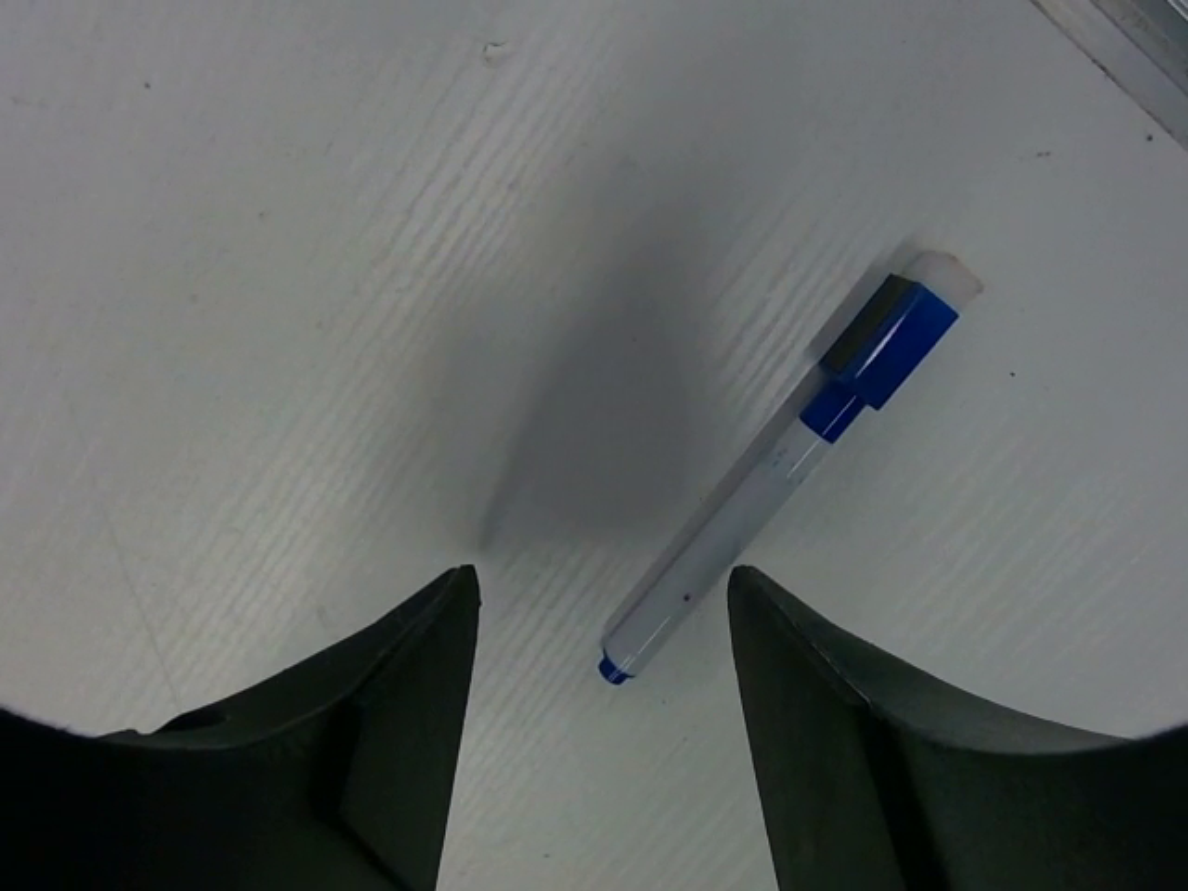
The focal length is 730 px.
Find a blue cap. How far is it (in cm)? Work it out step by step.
Position in the image: (901, 323)
Edge pixels: (813, 428), (929, 290)
Apparent size = √((929 - 813)² + (428 - 290)²) = 180 px
Real size ≈ 3.4 cm
Depth = focal length × real size / apparent size = 730 × 3.4 / 180 = 13.8 cm
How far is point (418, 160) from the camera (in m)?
0.135
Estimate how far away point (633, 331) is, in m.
0.146
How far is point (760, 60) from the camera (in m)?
0.132
